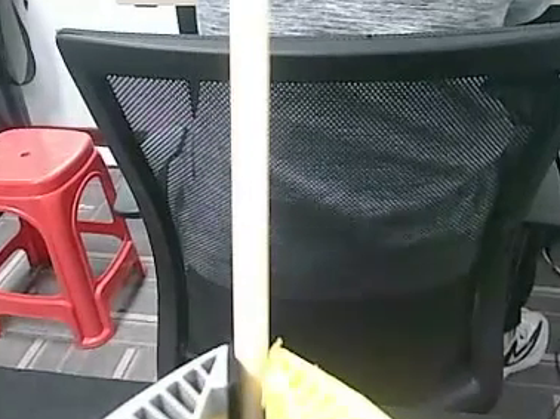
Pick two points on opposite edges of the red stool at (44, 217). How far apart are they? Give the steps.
Actual size ≈ 53.4 cm
Edges: (22, 130), (74, 332)
Size in pixels = √((74 − 22)² + (332 − 130)²) = 209 px
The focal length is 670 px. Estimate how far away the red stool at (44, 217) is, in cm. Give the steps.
Distance from the camera = focal length × actual size ÷ size in pixels = 670 × 53.4 ÷ 209 = 171.2 cm
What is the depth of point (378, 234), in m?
0.70
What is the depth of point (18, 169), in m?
1.58
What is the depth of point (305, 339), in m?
0.78
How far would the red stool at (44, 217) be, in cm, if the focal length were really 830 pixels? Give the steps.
Distance from the camera = focal length × actual size ÷ size in pixels = 830 × 53.4 ÷ 209 = 212.1 cm
